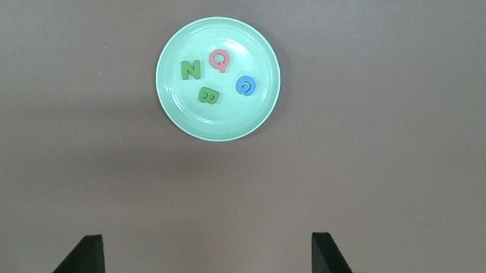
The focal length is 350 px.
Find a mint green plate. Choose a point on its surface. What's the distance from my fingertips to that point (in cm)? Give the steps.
Where the fingertips would meet: at (207, 239), depth ≈ 16.4 cm
Mint green plate: at (217, 69), depth ≈ 58.0 cm
Forward = object depth - fingertip depth = 58.0 - 16.4 = 41.6 cm
Right of the fingertips ≈ -1.1 cm
Down from the fingertips ≈ -12.9 cm
Total distance = sqrt(forward^2 + right^2 + down^2) = sqrt(41.6^2 + (-1.1)^2 + (-12.9)^2) = 43.6 cm
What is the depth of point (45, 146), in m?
0.614
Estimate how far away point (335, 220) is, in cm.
61.8
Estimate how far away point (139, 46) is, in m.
0.581
